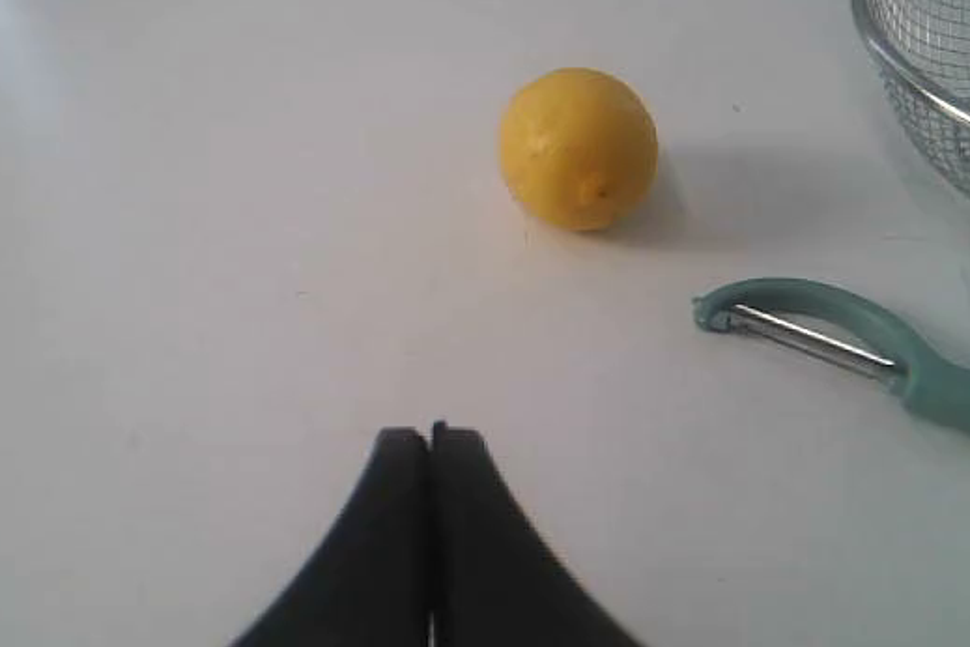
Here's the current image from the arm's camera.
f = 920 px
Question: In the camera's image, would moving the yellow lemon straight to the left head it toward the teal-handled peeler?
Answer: No

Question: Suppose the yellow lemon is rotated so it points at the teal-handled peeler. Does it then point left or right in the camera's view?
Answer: Right

